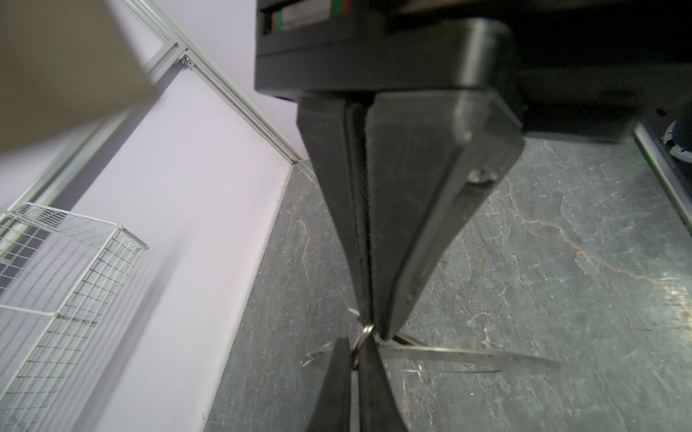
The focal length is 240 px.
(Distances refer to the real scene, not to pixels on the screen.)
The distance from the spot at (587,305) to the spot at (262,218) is 695 mm.
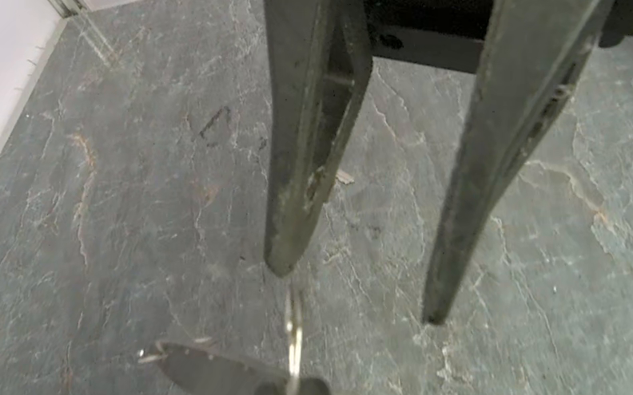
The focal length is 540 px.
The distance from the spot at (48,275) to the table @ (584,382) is 451 mm.
